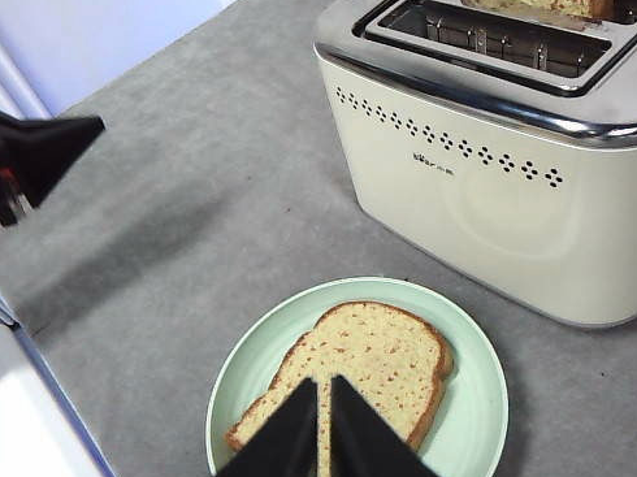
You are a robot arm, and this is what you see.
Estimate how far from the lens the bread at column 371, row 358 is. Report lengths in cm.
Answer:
39.8 centimeters
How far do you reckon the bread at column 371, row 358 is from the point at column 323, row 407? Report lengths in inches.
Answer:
1.8 inches
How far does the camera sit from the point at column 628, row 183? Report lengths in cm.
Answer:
28.5 centimeters
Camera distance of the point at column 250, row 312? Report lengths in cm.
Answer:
48.5 centimeters
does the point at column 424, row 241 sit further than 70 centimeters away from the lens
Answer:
nope
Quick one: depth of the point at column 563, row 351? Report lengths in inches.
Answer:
15.5 inches
